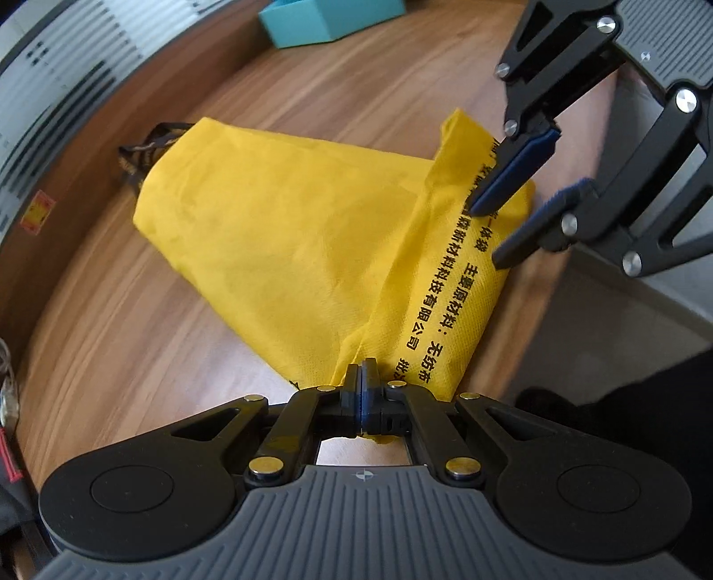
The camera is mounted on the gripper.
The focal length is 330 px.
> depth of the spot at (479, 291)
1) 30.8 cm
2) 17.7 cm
2
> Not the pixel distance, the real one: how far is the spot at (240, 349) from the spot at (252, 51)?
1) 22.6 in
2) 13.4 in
1
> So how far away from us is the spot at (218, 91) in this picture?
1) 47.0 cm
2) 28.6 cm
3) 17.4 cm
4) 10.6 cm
1
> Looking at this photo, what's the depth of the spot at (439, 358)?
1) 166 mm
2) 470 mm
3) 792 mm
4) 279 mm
1
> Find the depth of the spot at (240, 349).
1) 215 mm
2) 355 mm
1
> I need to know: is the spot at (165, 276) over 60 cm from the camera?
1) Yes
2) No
2
